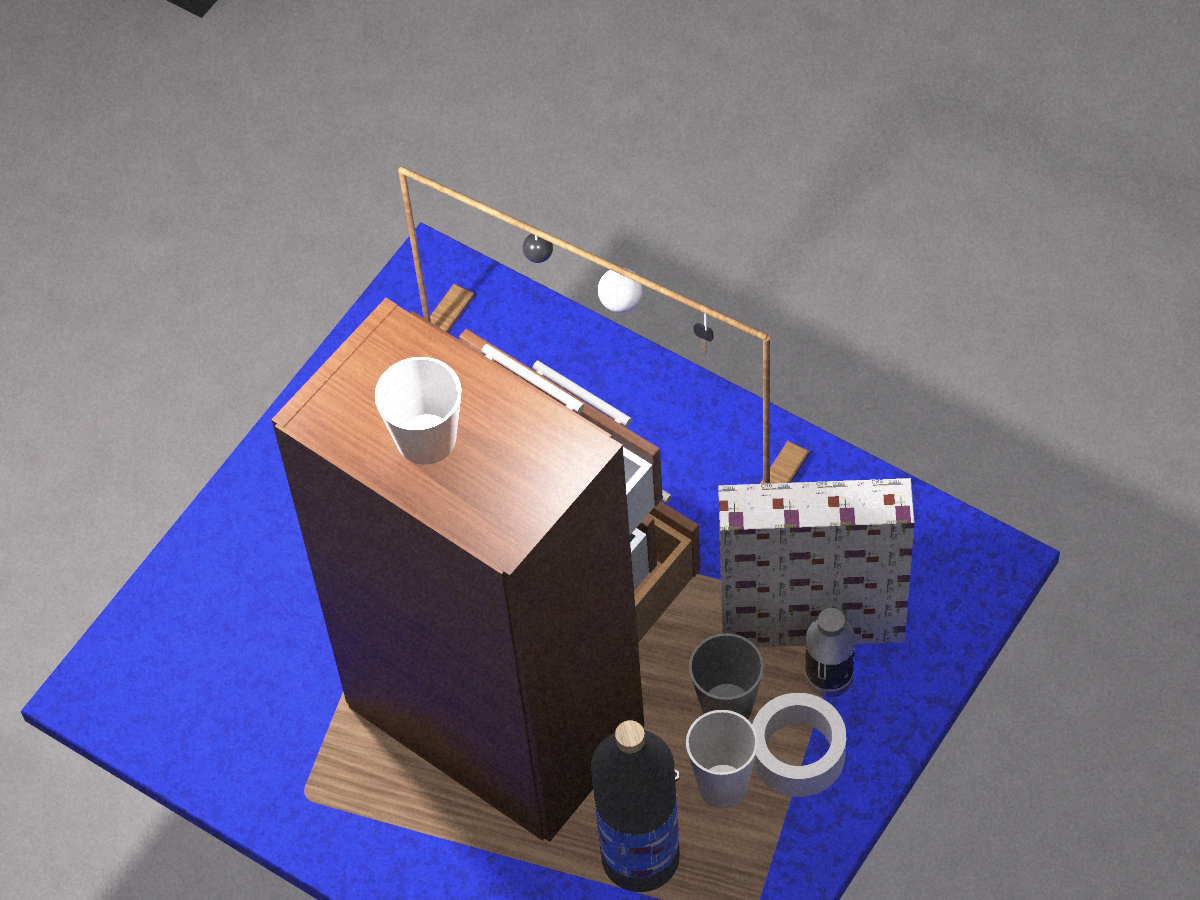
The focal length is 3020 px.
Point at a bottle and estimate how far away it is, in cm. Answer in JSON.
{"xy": [830, 654], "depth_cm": 338.2}
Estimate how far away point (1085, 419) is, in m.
4.566
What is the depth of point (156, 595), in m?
3.580
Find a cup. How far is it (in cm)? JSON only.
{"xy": [420, 408], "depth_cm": 294.8}
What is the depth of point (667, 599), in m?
3.369
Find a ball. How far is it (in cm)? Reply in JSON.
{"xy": [619, 292], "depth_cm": 337.4}
